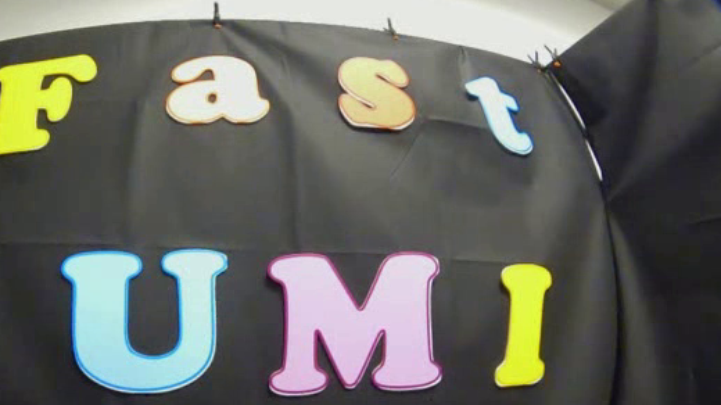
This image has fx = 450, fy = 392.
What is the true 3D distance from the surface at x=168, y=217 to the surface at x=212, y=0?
824 mm.
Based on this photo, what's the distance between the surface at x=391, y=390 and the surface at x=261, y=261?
405 mm.
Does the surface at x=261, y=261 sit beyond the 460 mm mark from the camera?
Yes.
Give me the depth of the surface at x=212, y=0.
1179 mm.
